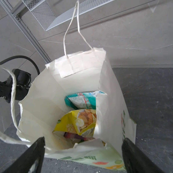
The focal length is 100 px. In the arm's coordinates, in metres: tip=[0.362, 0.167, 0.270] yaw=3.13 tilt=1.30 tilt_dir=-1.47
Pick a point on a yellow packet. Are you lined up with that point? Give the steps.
Yellow packet: at (78, 122)
Where the gripper would land if it went straight down: (83, 142)
Error right in the picture ≈ -0.046 m
Error up in the picture ≈ 0.067 m
Picture right, in the arm's axes = (cos(yaw), sin(yaw)) = (cos(3.13), sin(3.13)) = (-1.000, 0.012)
Picture up, in the arm's axes = (-sin(yaw), cos(yaw)) = (-0.012, -1.000)
Move = error right · picture right + error up · picture up = -0.046 · (-1.000, 0.012) + 0.067 · (-0.012, -1.000) = (0.045, -0.068) m
New position = tip + move = (0.362, 0.167) + (0.045, -0.068) = (0.407, 0.099) m
Length of the move = √(0.045² + (-0.068)²) = 0.082 m
Lined up (within 0.02 m)? 0.082 ≥ 0.02, so no
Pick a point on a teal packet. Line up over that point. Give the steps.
Teal packet: at (81, 100)
Where the gripper would land if it went straight down: (83, 142)
Error right in the picture ≈ -0.058 m
Error up in the picture ≈ 0.160 m
Picture right, in the arm's axes = (cos(yaw), sin(yaw)) = (cos(3.13), sin(3.13)) = (-1.000, 0.012)
Picture up, in the arm's axes = (-sin(yaw), cos(yaw)) = (-0.012, -1.000)
Move = error right · picture right + error up · picture up = -0.058 · (-1.000, 0.012) + 0.160 · (-0.012, -1.000) = (0.056, -0.161) m
New position = tip + move = (0.362, 0.167) + (0.056, -0.161) = (0.418, 0.006) m
Length of the move = √(0.056² + (-0.161)²) = 0.170 m
Already lined up (within 0.02 m)? 0.170 ≥ 0.02, so no
